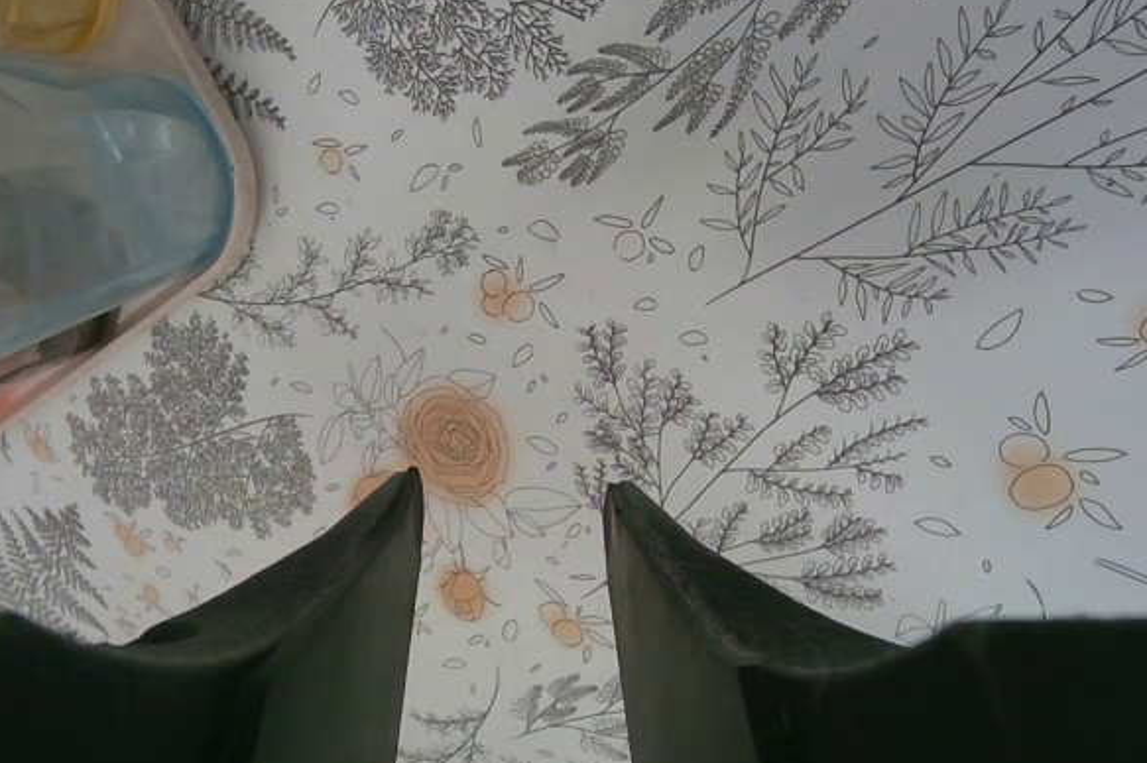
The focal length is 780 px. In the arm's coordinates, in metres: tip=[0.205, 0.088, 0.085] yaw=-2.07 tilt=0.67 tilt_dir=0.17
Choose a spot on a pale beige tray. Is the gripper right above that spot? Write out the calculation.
Pale beige tray: pixel (148, 40)
Going straight down, the gripper lands at: (636, 381)
Offset right in the image ≈ -0.153 m
Offset up in the image ≈ 0.090 m
Image right, in the arm's axes = (cos(yaw), sin(yaw)) = (cos(-2.07), sin(-2.07)) = (-0.479, -0.878)
Image up, in the arm's axes = (-sin(yaw), cos(yaw)) = (0.878, -0.479)
Move = offset right × image right + offset up × image up = -0.153 × (-0.479, -0.878) + 0.090 × (0.878, -0.479) = (0.152, 0.091) m
Goal = tip + move = (0.205, 0.088) + (0.152, 0.091) = (0.357, 0.179) m
Length of the move = √(0.152² + 0.091²) = 0.177 m
Lined up (within 0.02 m)? 0.177 ≥ 0.02, so no
